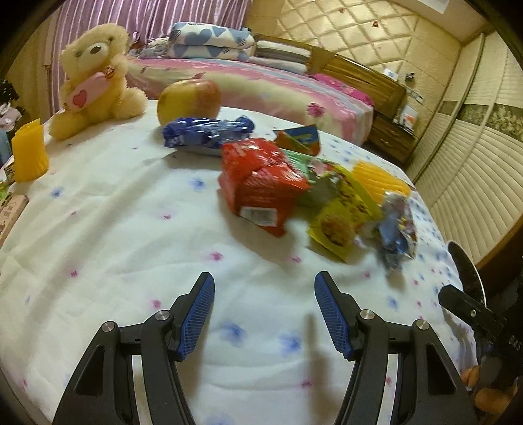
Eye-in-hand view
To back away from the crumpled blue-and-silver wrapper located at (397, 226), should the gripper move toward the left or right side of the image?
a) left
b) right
a
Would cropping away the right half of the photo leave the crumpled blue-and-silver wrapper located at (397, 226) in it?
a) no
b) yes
a
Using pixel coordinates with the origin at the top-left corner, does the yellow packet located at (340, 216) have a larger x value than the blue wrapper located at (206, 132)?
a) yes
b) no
a
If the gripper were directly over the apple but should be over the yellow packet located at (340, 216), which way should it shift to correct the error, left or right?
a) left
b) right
b
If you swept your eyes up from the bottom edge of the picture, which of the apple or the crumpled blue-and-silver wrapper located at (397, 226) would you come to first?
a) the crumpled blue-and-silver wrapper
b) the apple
a
